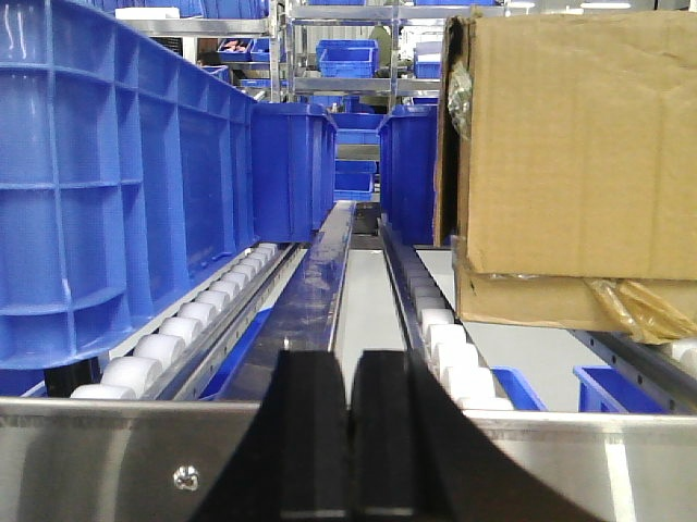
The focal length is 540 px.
Estimate the distance from the camera to the spot at (382, 367). Reply in plain English. -> The spot at (382, 367) sits 11 cm from the camera.
Is a steel rail visible? -> yep
Find a blue bin and give the pixel. -> (98, 175)
